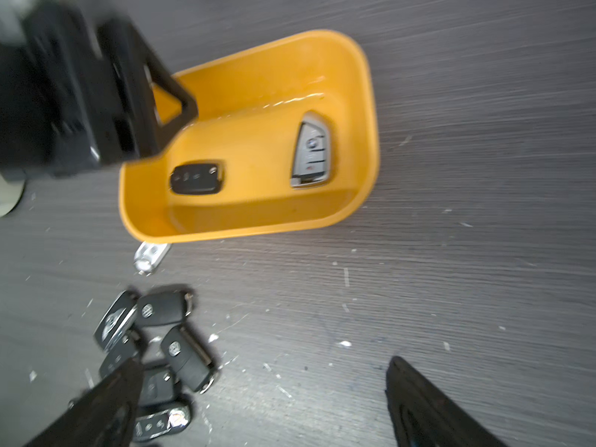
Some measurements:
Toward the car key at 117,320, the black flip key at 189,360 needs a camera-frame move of 9.9 centimetres left, 2.6 centimetres up and 3.7 centimetres forward.
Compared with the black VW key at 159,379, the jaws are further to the right in the image.
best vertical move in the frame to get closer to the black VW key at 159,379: down
